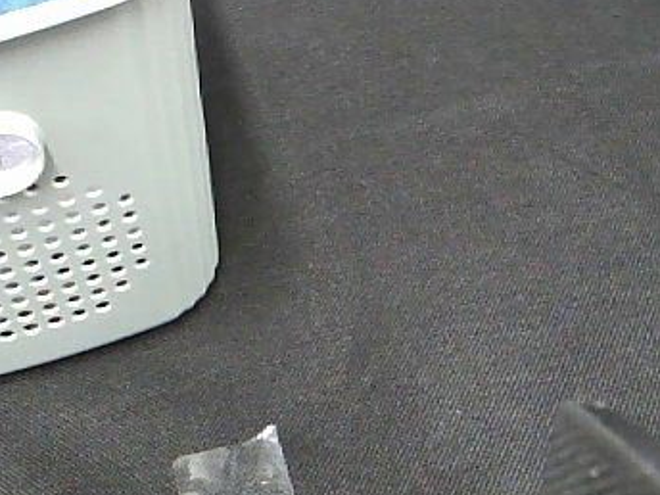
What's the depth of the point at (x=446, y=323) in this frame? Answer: 425 mm.
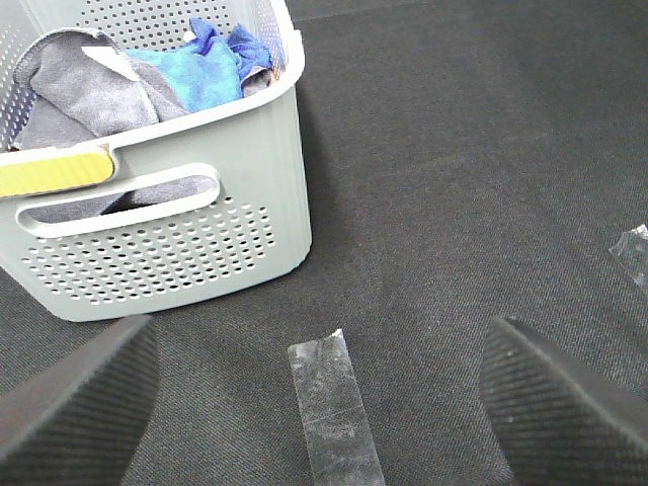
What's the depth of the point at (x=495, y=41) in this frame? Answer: 636 mm.
